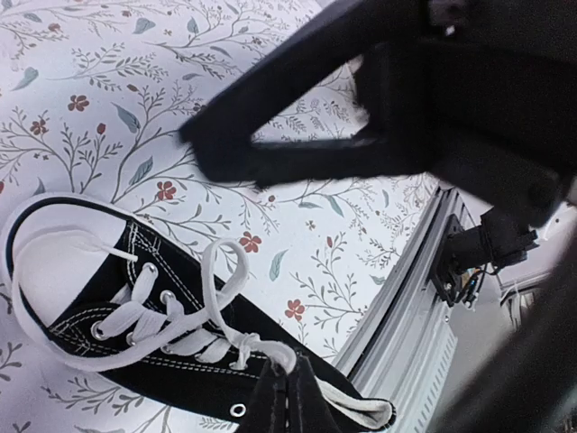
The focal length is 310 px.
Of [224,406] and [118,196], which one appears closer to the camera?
[224,406]

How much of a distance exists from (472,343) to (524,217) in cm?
47.3

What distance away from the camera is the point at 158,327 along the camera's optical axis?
0.403 feet

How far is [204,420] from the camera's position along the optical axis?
0.156 meters

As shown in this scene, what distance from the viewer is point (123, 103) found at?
0.667ft

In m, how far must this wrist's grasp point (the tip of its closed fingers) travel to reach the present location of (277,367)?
0.013

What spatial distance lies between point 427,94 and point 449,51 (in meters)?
0.017

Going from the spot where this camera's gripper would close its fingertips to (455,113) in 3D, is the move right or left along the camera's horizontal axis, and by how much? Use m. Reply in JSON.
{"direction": "right", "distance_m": 0.048}

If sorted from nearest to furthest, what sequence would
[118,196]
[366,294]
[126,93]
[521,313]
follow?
[118,196] → [126,93] → [366,294] → [521,313]

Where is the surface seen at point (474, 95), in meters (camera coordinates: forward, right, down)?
(0.067, 0.050, -0.031)

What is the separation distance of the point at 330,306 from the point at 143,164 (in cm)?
18.8

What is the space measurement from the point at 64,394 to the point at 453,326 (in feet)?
1.488

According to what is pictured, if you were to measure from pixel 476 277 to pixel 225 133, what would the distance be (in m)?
0.554

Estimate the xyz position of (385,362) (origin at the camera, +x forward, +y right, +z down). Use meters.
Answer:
(0.270, 0.099, 0.149)

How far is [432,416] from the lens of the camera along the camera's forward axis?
0.929 ft

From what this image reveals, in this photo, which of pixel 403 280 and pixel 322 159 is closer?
pixel 322 159

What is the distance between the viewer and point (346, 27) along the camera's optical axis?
6.6cm

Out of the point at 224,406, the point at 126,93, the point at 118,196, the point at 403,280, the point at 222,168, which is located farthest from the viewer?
the point at 403,280

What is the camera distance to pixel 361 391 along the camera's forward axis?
0.239m

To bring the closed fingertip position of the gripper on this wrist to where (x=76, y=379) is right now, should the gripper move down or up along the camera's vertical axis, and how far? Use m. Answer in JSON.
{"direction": "down", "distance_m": 0.038}

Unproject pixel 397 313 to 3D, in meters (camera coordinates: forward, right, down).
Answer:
(0.312, 0.122, 0.111)

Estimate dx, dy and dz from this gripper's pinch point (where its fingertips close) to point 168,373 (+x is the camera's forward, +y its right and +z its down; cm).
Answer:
(3.5, -5.8, 2.7)

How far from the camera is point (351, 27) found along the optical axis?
0.066 meters

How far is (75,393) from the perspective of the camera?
0.119 meters

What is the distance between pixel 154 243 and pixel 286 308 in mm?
117

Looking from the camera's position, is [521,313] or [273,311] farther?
[521,313]

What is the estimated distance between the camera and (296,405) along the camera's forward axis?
66mm
